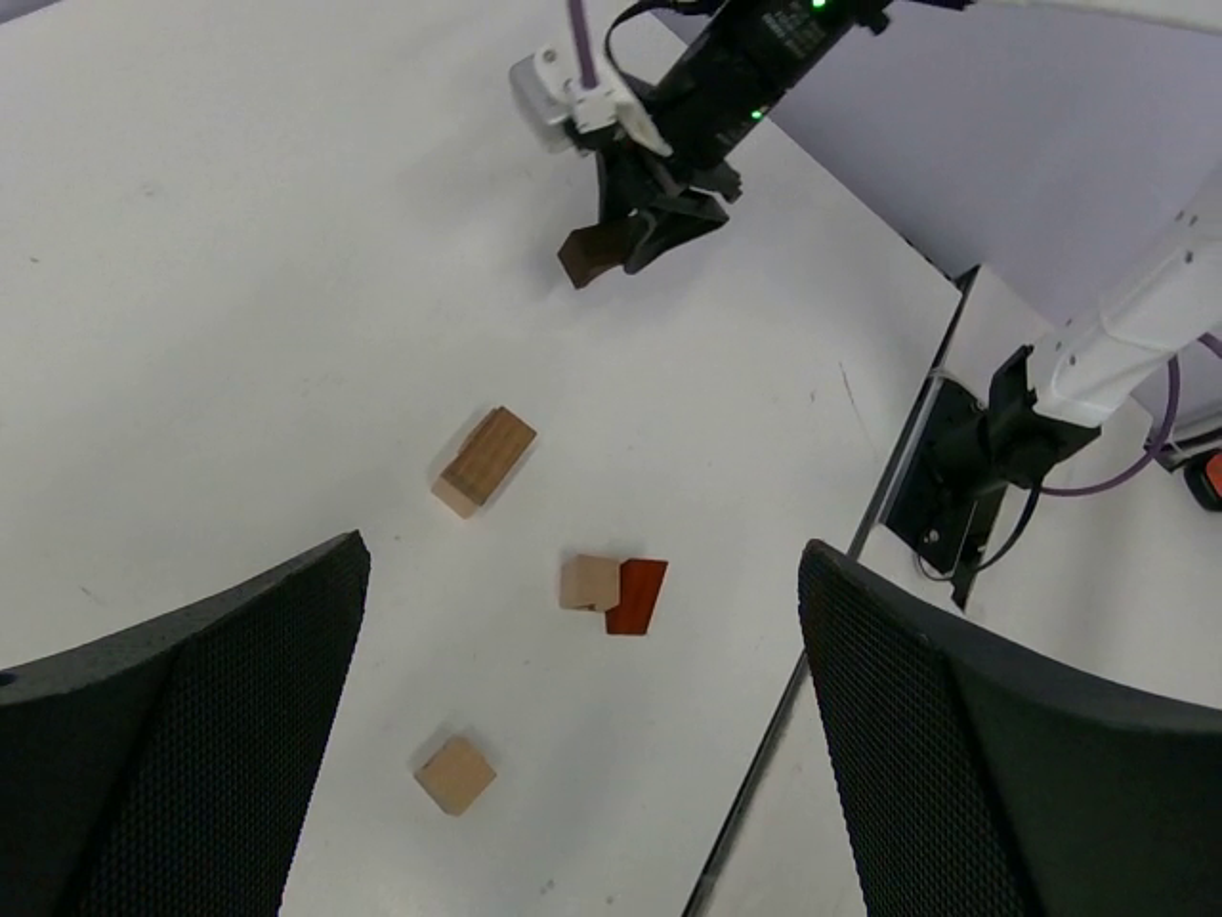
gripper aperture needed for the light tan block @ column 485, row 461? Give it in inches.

1.4 inches

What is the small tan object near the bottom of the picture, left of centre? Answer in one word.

Block

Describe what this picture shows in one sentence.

Several wooden blocks in different shades lie on a white table, with a black robot gripper holding a dark block near the top and another robot arm at the right.

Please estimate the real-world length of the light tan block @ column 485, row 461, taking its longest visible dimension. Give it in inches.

2.8 inches

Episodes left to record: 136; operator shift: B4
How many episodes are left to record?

136 episodes

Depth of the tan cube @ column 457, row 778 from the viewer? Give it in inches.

16.0 inches

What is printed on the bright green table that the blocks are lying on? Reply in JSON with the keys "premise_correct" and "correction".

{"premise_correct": false, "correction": "The table the blocks are lying on is white, not bright green."}

